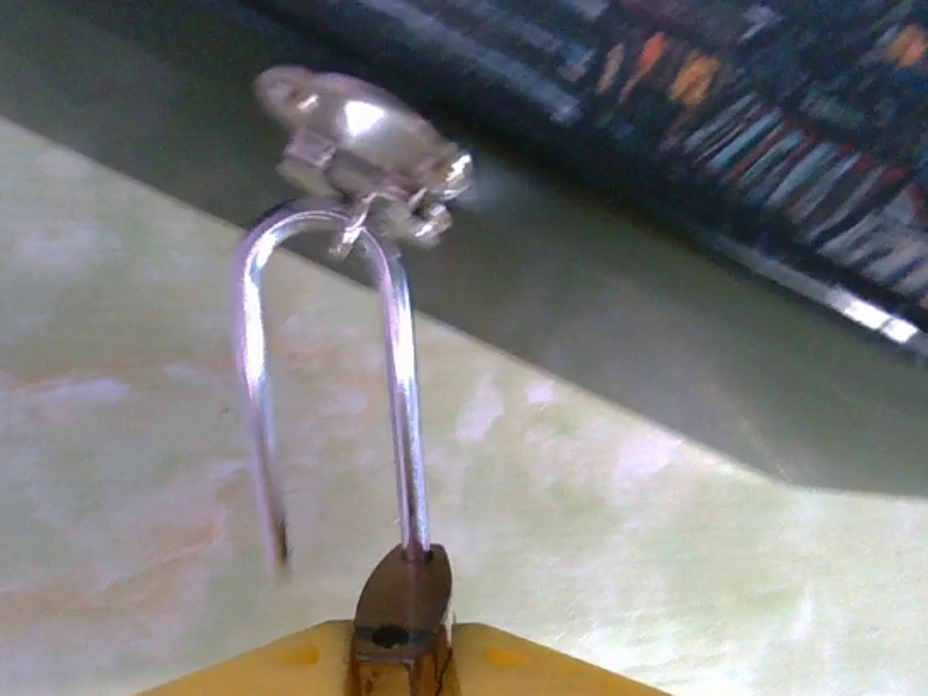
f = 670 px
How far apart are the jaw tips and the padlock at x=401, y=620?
1.8 cm

